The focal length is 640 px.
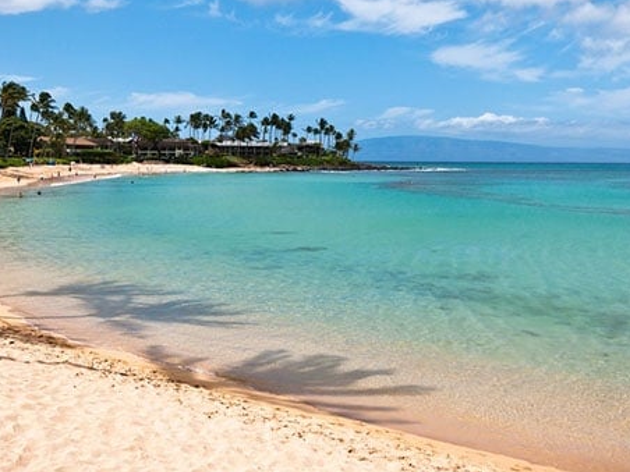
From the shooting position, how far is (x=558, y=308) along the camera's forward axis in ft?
51.2

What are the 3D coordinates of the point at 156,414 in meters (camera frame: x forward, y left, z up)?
(7.52, 1.85, -2.09)

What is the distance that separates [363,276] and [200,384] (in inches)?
418

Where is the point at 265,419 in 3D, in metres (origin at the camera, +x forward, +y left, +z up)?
(7.88, 0.61, -2.27)

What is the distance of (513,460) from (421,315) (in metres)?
7.21

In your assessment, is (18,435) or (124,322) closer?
(18,435)

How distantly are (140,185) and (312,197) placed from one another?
24.7m

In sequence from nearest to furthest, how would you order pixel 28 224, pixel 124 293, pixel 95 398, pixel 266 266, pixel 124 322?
pixel 95 398 → pixel 124 322 → pixel 124 293 → pixel 266 266 → pixel 28 224

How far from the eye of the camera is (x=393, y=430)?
8.29 m

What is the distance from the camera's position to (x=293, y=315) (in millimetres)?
14568

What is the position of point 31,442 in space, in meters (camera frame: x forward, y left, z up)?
(6.12, 2.70, -1.96)

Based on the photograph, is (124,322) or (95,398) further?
(124,322)

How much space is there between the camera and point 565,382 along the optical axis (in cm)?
1034

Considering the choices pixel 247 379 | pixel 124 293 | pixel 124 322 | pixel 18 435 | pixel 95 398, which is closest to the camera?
pixel 18 435

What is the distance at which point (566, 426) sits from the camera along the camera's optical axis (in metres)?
8.58

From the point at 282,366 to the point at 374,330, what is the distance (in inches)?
114

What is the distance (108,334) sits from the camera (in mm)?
12728

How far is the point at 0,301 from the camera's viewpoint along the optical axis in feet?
49.6

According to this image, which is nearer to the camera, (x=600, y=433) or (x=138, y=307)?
(x=600, y=433)

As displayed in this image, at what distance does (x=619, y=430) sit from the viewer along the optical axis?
27.8 ft

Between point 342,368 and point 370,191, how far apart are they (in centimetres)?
6609

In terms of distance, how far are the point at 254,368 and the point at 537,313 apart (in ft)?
24.3

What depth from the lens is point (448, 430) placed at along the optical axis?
8415mm
